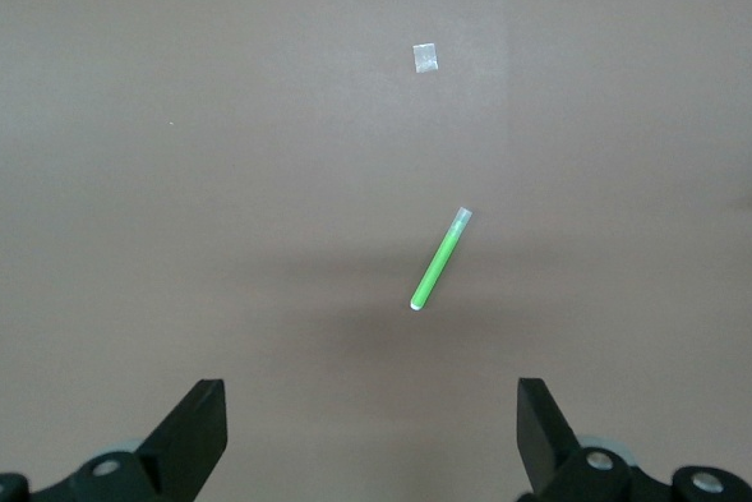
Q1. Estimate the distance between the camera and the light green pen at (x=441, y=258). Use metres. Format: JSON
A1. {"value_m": 0.565}

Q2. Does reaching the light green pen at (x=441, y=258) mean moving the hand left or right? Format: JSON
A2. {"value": "right"}

